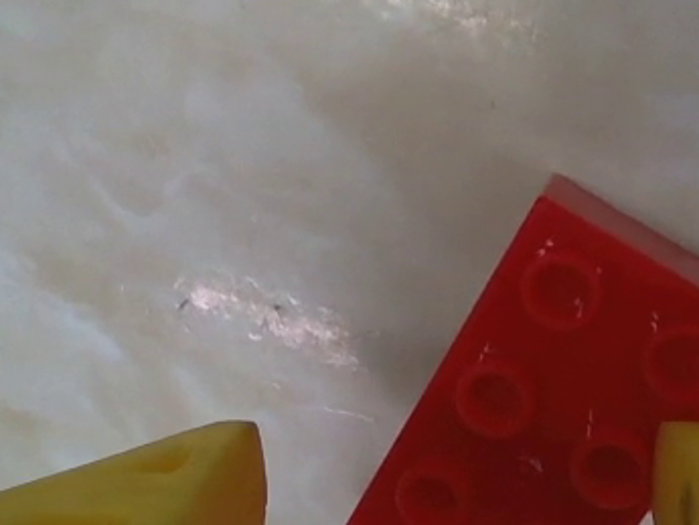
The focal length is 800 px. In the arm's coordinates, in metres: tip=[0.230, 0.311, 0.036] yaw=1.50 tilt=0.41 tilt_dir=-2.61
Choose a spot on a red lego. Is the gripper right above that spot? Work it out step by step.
Red lego: at (509, 491)
Going straight down, the gripper lands at: (471, 436)
Error right in the picture ≈ 0.005 m
Error up in the picture ≈ -0.008 m
Picture right, in the arm's axes = (cos(yaw), sin(yaw)) = (cos(1.50), sin(1.50)) = (0.071, 0.997)
Picture up, in the arm's axes = (-sin(yaw), cos(yaw)) = (-0.997, 0.071)
Move = error right * picture right + error up * picture up = 0.005 * (0.071, 0.997) + (-0.008) * (-0.997, 0.071) = (0.008, 0.004) m
Target = tip + move = (0.230, 0.311) + (0.008, 0.004) = (0.238, 0.315) m
Length of the move = sqrt(0.008^2 + 0.004^2) = 0.009 m
Lined up (within 0.02 m)? 0.009 < 0.02, so yes
